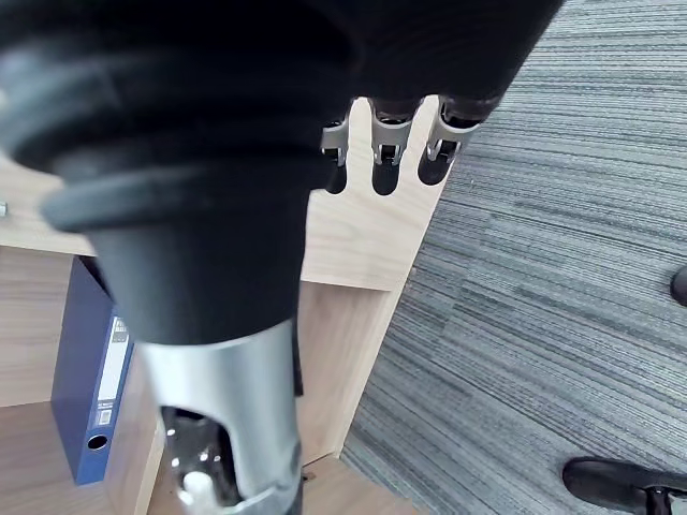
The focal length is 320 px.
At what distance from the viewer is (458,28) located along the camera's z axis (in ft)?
0.20

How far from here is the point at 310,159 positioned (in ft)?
0.20

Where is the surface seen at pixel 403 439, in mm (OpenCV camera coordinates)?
(143, 354, 669)

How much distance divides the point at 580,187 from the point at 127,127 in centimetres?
64.4

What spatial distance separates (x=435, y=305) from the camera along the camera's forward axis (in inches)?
25.77

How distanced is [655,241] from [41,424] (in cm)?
98.5

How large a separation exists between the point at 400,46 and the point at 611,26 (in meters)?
0.70

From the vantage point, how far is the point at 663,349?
432mm

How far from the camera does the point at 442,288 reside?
0.65 meters

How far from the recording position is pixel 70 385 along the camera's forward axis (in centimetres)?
51.7

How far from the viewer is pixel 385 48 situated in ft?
0.21

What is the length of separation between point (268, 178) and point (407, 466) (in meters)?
0.75

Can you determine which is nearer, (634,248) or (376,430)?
(634,248)

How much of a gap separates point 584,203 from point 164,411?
2.086 feet

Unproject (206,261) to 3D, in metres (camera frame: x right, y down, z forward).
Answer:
(-0.020, -0.001, 0.051)

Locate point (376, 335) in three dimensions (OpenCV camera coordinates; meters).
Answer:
(0.091, 0.144, 0.701)

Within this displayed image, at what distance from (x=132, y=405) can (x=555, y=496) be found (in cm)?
65.3

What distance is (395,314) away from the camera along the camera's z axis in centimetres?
71.3

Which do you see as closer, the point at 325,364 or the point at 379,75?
the point at 379,75

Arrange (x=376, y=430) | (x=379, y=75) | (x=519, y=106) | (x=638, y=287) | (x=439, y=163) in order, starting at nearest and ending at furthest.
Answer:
(x=379, y=75) → (x=439, y=163) → (x=638, y=287) → (x=519, y=106) → (x=376, y=430)

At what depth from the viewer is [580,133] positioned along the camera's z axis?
1.717ft

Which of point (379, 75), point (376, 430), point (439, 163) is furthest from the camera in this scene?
point (376, 430)
